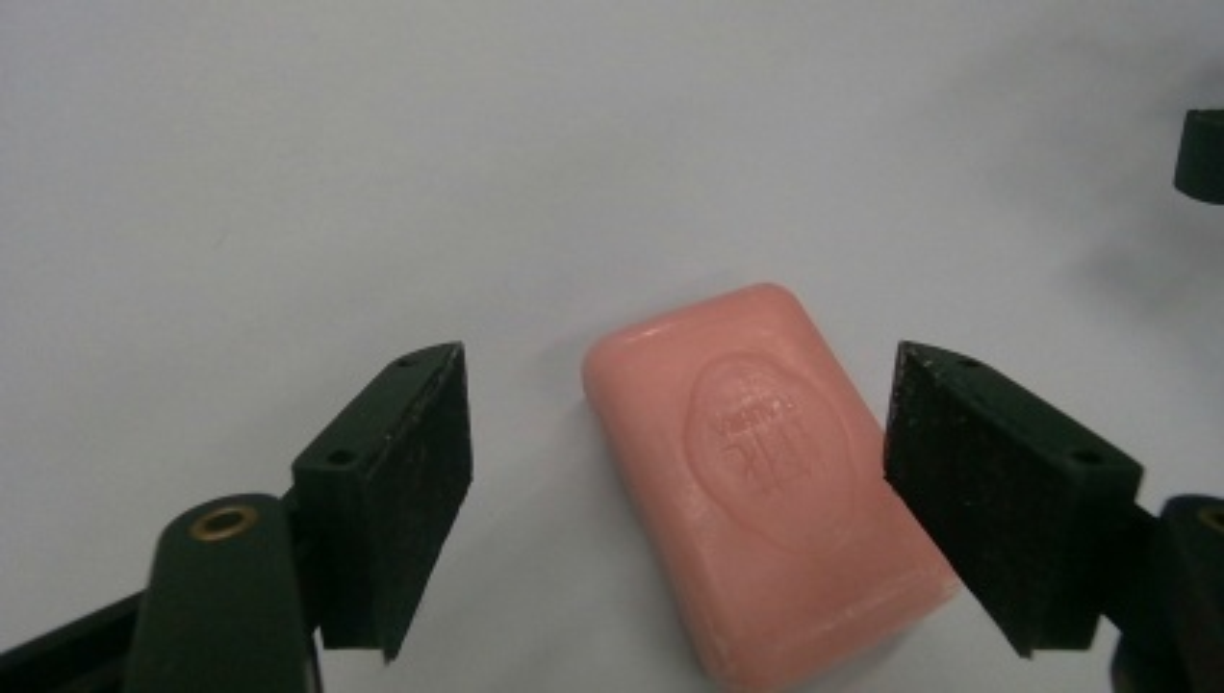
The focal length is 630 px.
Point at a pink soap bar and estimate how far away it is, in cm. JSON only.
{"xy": [766, 489], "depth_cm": 12.0}
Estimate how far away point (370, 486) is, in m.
0.066
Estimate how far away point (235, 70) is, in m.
0.210
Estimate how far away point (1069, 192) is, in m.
0.198
